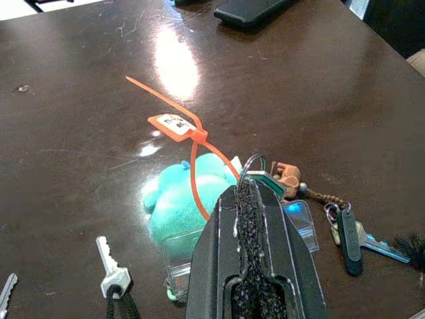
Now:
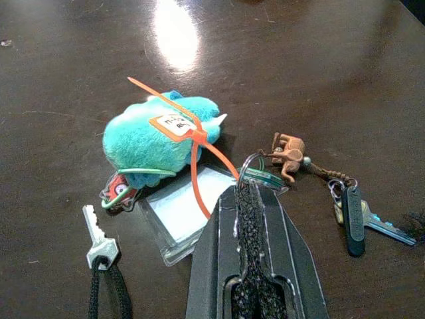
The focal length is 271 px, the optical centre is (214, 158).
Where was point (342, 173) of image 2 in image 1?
[337, 196]
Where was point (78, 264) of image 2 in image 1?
[93, 294]
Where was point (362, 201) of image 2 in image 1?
[356, 222]
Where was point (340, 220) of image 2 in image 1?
[338, 242]
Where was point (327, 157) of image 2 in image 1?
[322, 182]
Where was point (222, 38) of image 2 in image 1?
[220, 75]
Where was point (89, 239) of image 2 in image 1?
[103, 269]
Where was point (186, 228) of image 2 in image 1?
hidden
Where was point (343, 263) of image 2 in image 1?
[343, 283]
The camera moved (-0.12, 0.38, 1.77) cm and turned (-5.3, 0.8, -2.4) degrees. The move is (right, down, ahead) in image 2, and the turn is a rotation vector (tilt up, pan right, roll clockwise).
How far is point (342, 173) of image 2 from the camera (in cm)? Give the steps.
In image 1: (337, 196)
Lens distortion: small
Corrected for the turn = (337, 196) rotated by (5.3, -0.8, 2.4) degrees = (330, 175)
Disparity in x = 330 - 342 = -12 px
Pixels from centre = 330 - 214 = 116 px
Depth = (focal length * move right - pixels from centre * move ahead) / disparity = (271 * (-0.12) - 116 * 1.77) / (-12) = (-32.52 - 205.32) / (-12) = -237.84 / (-12) = 19.8 cm
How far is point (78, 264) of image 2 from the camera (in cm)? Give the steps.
In image 1: (93, 294)
Lens distortion: small
Corrected for the turn = (93, 294) rotated by (5.3, -0.8, 2.4) degrees = (88, 260)
Disparity in x = 88 - 78 = 10 px
Pixels from centre = 88 - 214 = -126 px
Depth = (focal length * move right - pixels from centre * move ahead) / disparity = (271 * (-0.12) - (-126) * 1.77) / 10 = (-32.52 - (-223.02)) / 10 = 190.5 / 10 = 19.1 cm
